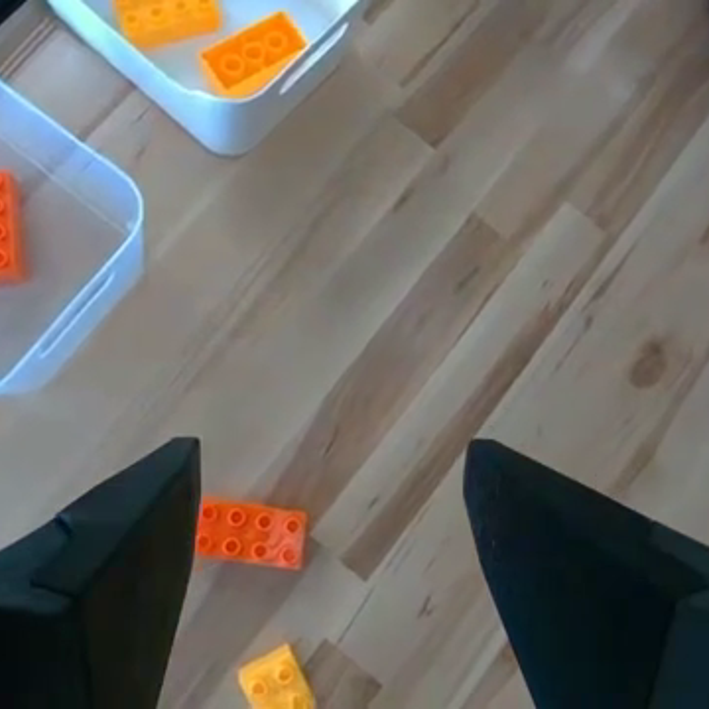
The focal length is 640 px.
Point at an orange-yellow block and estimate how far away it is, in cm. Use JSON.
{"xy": [245, 60], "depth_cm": 39.4}
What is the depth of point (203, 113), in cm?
35.9
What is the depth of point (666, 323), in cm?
41.4
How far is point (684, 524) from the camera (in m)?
0.393
